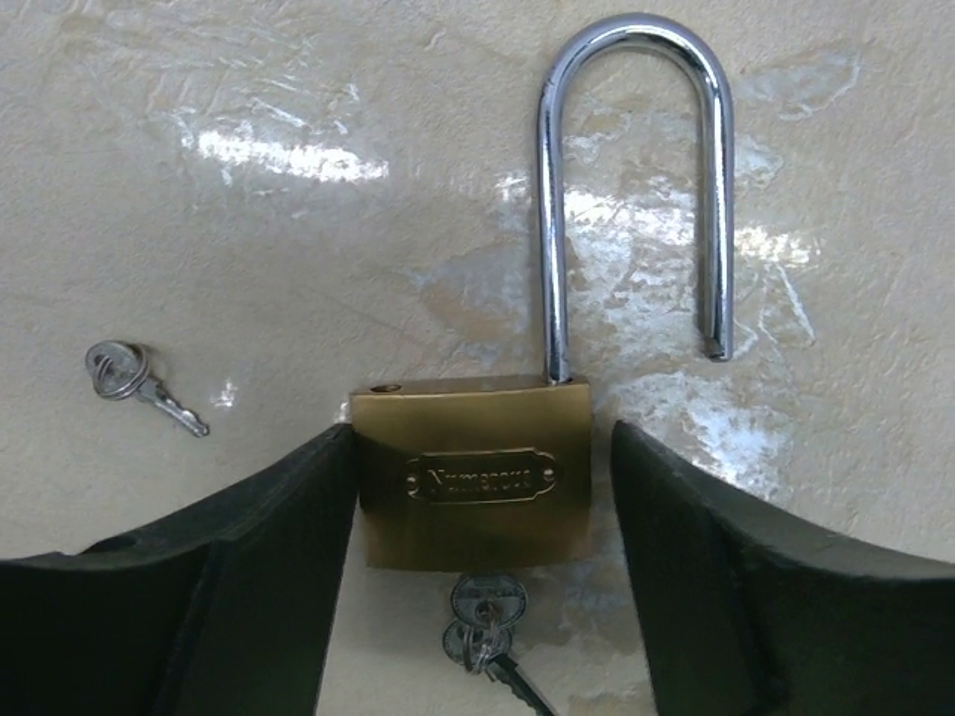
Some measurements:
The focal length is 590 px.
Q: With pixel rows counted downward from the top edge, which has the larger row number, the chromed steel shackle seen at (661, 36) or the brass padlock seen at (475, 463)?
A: the brass padlock
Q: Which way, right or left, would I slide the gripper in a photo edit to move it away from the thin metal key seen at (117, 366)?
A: right
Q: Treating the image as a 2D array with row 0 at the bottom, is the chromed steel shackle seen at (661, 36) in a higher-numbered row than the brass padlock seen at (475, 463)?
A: yes
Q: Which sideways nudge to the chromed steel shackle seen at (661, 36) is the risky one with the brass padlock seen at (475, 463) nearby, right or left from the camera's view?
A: left
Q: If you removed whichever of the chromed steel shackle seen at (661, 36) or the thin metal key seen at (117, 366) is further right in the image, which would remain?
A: the thin metal key
